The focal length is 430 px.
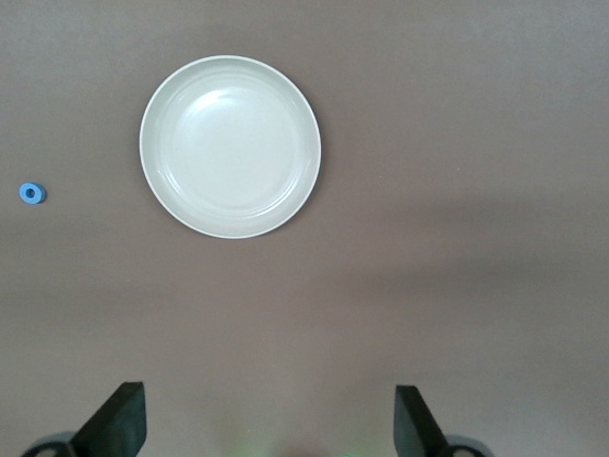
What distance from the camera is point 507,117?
494 millimetres

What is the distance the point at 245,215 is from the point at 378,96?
205mm

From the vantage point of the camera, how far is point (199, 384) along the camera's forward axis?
581 millimetres

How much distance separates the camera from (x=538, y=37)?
47.2 centimetres

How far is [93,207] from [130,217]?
0.144ft

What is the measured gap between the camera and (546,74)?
1.583 feet

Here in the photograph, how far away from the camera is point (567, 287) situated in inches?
21.89

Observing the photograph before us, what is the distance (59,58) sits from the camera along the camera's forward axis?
46.3 cm

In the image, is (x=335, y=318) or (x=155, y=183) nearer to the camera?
(x=155, y=183)

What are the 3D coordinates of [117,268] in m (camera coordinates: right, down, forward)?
(-0.236, 0.050, 0.531)

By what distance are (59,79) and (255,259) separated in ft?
0.98

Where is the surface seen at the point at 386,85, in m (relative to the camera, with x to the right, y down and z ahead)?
(0.092, -0.160, 0.481)

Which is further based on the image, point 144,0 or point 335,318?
point 335,318

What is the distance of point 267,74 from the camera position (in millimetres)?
455

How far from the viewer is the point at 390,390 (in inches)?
23.30

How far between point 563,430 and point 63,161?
774 mm

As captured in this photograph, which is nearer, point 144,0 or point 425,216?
point 144,0

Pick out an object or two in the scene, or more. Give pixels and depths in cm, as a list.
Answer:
- beige plate [231, 148]: 48.9 cm
